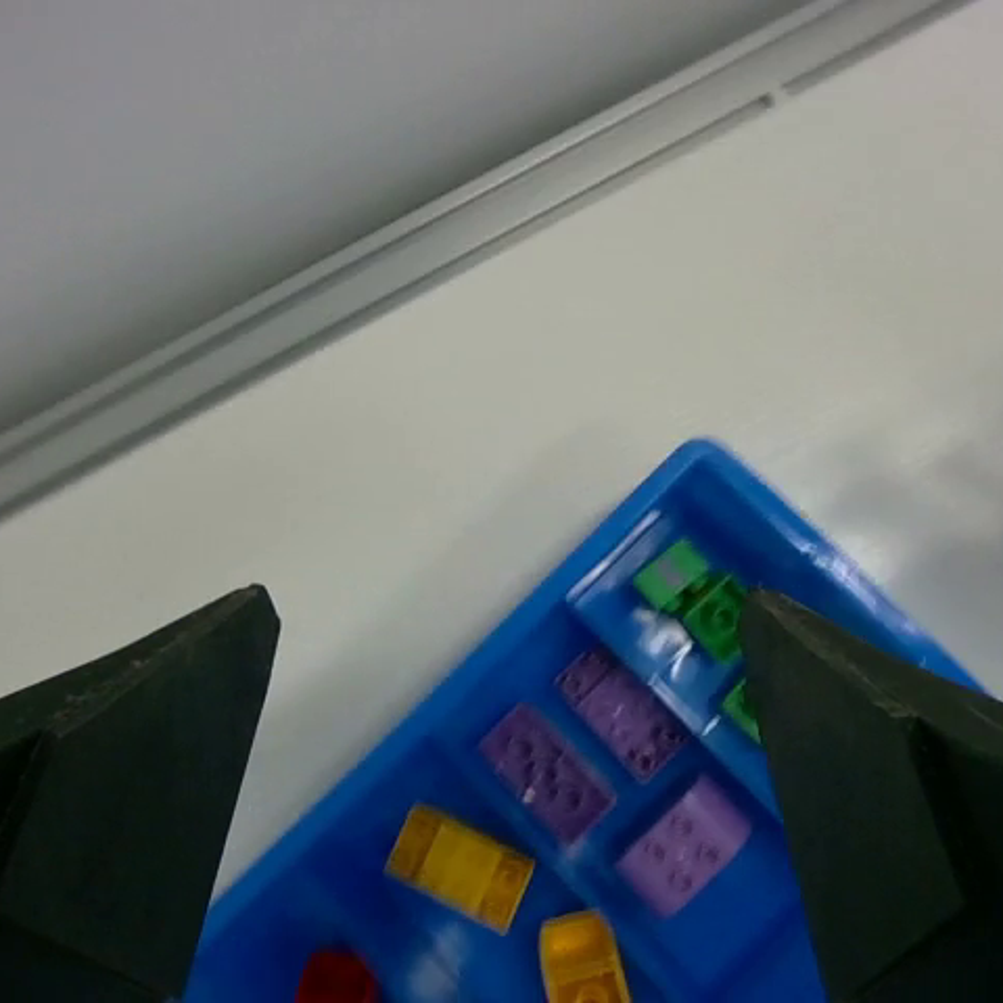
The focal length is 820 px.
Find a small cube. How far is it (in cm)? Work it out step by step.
Position in the image: (471, 872)
Opposite edges: (400, 836), (520, 898)
Size in the image = √((520 - 400)² + (898 - 836)²) = 135 px
Physical size ≈ 6.3 cm
Depth = focal length · physical size / size in the image = 820 · 6.3 / 135 = 38.3 cm
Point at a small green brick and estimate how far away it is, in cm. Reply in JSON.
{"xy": [711, 617], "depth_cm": 38.6}
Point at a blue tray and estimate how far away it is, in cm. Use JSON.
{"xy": [734, 945], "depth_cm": 38.1}
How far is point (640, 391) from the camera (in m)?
0.439
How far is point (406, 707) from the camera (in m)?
0.417
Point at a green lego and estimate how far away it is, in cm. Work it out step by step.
Position in the image: (680, 569)
Opposite edges: (650, 601), (698, 554)
Size in the image = √((698 - 650)² + (601 - 554)²) = 67 px
Physical size ≈ 3.2 cm
Depth = focal length · physical size / size in the image = 820 · 3.2 / 67 = 39.2 cm
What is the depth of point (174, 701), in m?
0.109
